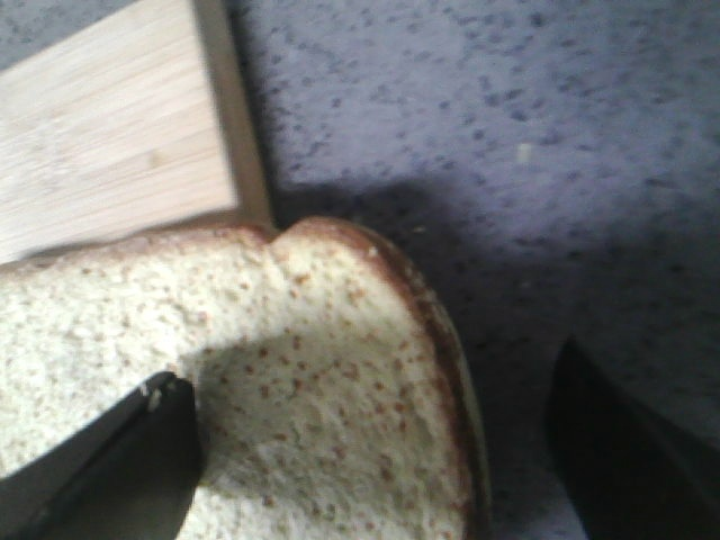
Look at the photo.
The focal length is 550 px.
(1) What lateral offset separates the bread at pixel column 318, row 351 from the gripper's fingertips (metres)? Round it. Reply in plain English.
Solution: The side-to-side move that centers the gripper on the bread at pixel column 318, row 351 is 0.01 metres to the left.
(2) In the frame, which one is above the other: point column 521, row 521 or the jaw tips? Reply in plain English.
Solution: In the frame, the jaw tips are above point column 521, row 521.
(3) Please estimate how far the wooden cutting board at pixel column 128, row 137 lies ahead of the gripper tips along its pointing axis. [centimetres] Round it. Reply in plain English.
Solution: The axial distance from the jaws to the wooden cutting board at pixel column 128, row 137 is 6 centimetres.
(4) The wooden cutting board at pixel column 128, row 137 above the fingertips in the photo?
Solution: Yes.
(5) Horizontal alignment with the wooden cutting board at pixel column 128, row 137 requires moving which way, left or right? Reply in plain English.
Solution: To bring the tool in line with the wooden cutting board at pixel column 128, row 137, nudge it left.
